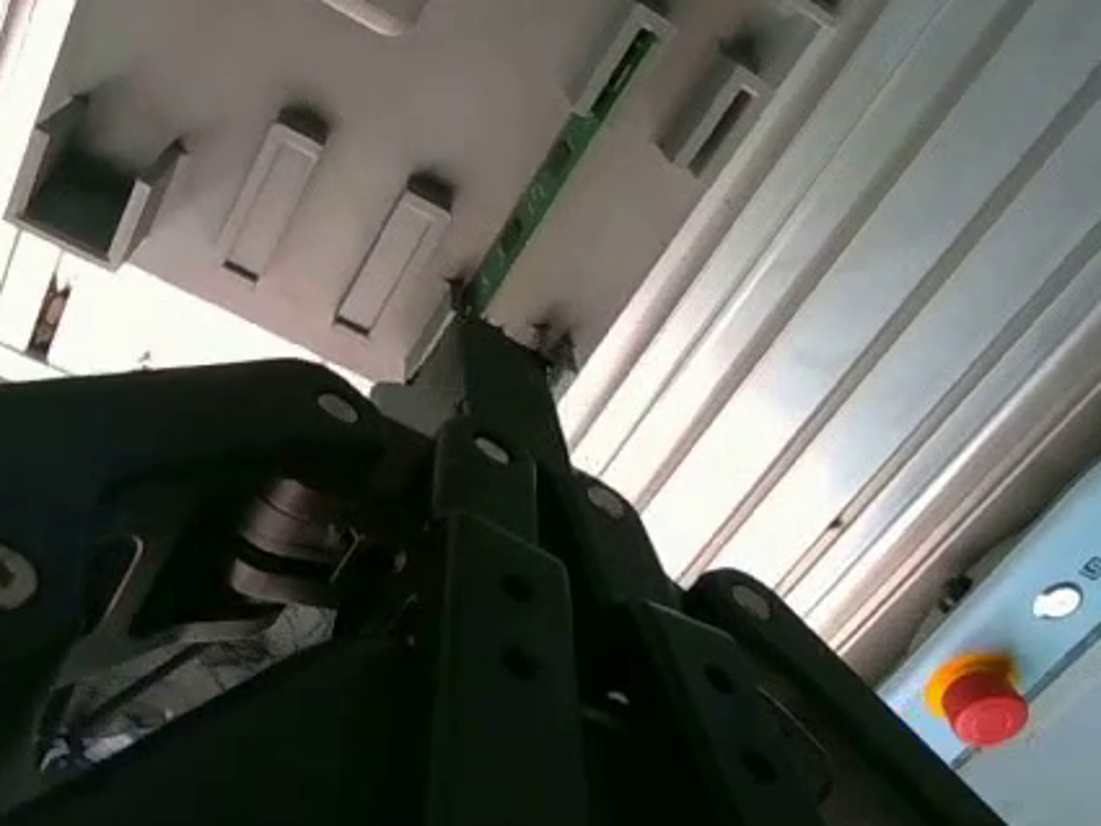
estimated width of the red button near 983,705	30 millimeters
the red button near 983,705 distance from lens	389 millimeters
